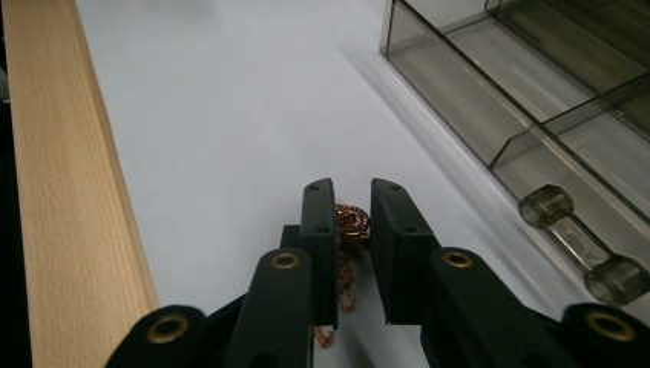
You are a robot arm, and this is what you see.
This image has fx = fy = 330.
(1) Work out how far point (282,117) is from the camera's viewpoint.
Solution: About 14.0 cm
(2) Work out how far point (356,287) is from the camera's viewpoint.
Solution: About 10.4 cm
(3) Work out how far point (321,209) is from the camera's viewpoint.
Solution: About 8.0 cm
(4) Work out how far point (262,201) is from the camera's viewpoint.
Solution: About 11.9 cm
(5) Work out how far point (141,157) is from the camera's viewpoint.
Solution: About 12.9 cm
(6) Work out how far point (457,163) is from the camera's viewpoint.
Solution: About 12.8 cm
